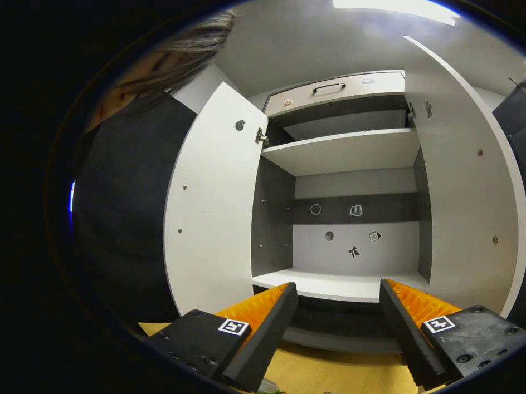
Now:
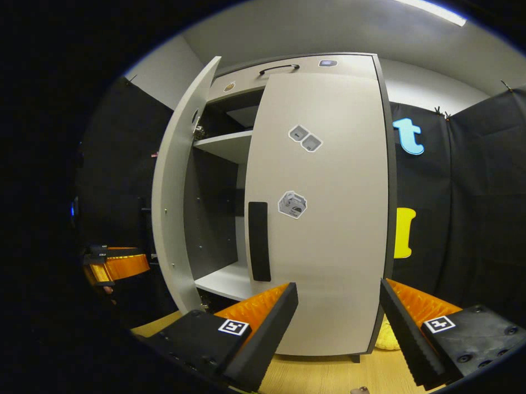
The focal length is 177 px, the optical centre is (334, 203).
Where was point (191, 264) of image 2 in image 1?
[252, 261]
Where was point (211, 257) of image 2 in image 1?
[269, 256]
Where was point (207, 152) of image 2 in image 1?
[270, 161]
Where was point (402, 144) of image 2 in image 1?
hidden
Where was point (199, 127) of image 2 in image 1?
[265, 137]
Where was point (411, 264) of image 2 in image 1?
hidden
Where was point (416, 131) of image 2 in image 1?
hidden
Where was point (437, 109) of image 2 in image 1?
hidden
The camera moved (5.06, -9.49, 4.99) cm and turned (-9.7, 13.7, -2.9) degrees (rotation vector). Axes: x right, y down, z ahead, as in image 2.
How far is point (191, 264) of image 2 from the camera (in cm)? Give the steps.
Match in image 1: (252, 261)
Lens distortion: too large to triangulate
Depth by eye ≈ 35.2 cm
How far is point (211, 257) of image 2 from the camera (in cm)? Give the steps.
Match in image 1: (269, 256)
Lens distortion: too large to triangulate
Depth by eye ≈ 46.0 cm
